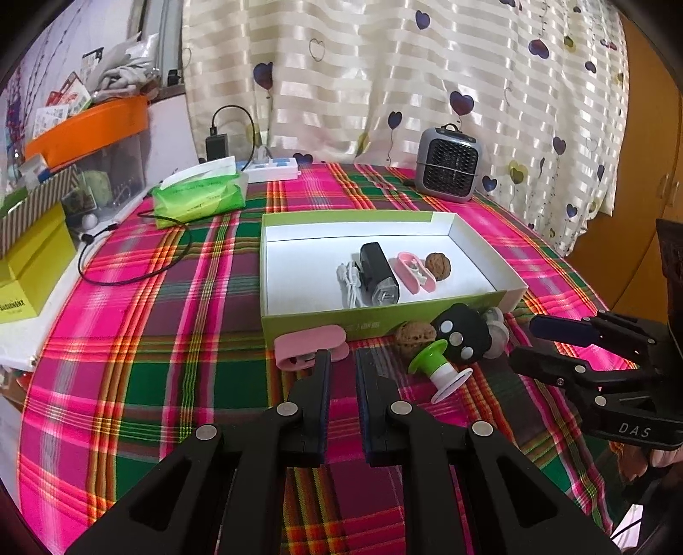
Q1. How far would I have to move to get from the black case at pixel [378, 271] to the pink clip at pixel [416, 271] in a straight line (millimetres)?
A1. That's roughly 50 millimetres.

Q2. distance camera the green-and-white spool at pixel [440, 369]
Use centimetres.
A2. Somewhere near 15.5 centimetres.

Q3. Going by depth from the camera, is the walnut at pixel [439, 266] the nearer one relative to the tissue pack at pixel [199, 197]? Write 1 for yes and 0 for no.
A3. 1

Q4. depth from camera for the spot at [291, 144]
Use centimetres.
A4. It's 50.1 centimetres away.

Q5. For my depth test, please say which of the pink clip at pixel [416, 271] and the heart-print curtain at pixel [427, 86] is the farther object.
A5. Looks like the heart-print curtain.

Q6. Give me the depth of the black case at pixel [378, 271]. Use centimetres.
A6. The camera is 21.8 centimetres from the black case at pixel [378, 271].

